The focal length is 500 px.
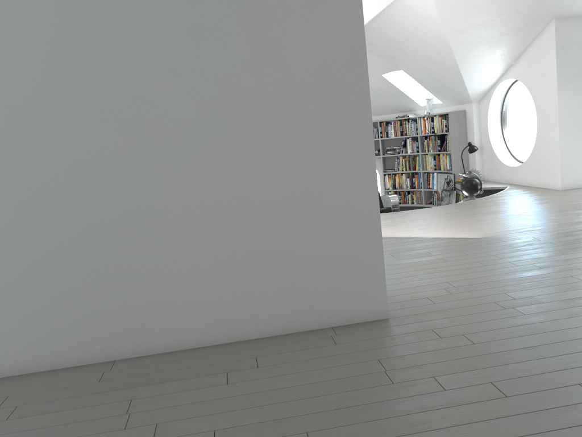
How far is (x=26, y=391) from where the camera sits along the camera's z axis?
2646mm

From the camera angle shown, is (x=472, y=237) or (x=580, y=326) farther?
(x=472, y=237)

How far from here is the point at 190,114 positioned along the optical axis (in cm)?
284

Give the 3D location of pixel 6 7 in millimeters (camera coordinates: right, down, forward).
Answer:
(-1498, -1029, 2652)

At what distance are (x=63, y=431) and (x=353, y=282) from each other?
171cm

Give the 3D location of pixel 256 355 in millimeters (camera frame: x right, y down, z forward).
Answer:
(-194, 842, 2795)

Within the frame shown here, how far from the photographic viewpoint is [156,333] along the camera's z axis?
116 inches

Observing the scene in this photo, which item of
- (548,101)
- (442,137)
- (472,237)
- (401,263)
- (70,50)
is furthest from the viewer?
(442,137)

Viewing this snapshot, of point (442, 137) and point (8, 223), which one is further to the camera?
point (442, 137)

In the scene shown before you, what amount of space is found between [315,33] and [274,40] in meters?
0.24

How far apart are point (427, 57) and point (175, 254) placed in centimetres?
667

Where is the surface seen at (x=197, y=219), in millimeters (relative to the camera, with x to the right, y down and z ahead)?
(-540, 92, 2908)

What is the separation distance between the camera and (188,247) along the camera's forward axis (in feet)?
9.58

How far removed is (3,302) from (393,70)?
330 inches

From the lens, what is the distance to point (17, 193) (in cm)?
276

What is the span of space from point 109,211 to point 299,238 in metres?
1.10

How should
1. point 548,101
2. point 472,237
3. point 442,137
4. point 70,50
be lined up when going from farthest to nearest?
point 442,137
point 548,101
point 472,237
point 70,50

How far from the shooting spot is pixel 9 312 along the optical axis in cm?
283

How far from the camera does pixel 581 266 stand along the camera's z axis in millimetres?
3763

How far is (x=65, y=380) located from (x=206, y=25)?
2.09 m

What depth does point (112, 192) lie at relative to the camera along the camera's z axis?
9.28 ft

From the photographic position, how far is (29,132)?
274 cm

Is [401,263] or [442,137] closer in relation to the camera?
[401,263]
